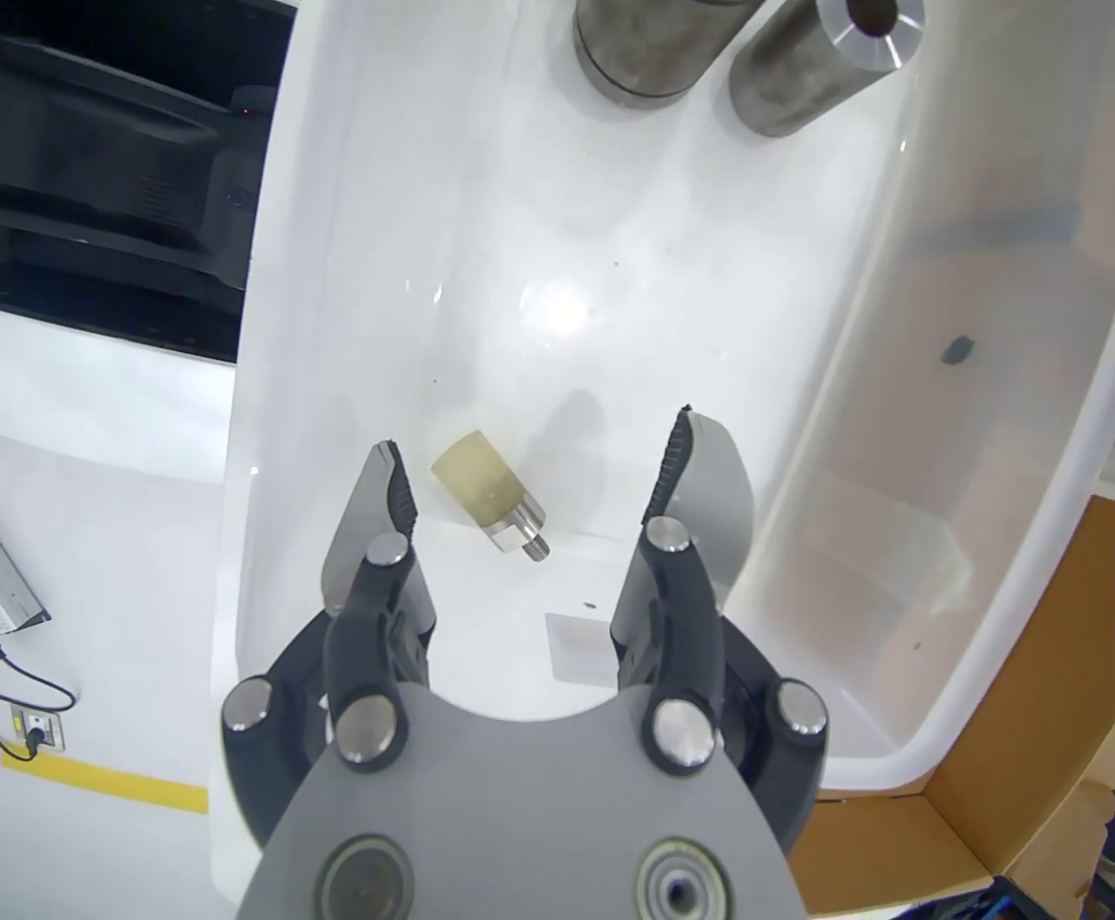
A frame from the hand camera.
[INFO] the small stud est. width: 0.026 metres
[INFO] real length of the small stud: 0.068 metres
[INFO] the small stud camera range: 0.180 metres
